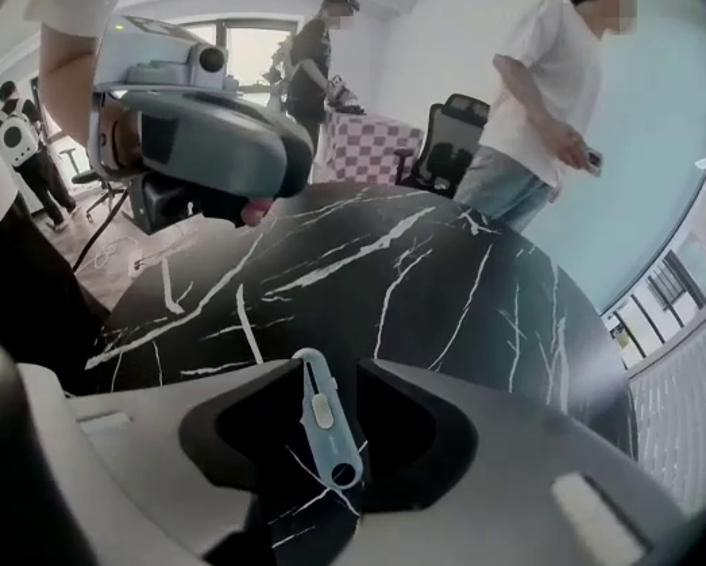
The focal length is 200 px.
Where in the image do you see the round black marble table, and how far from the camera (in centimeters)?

(x=444, y=285), 26.6 cm

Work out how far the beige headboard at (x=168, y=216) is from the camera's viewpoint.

I can't tell, because I don't see any beige headboard.

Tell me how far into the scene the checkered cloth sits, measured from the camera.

The camera depth at the checkered cloth is 114.7 cm.

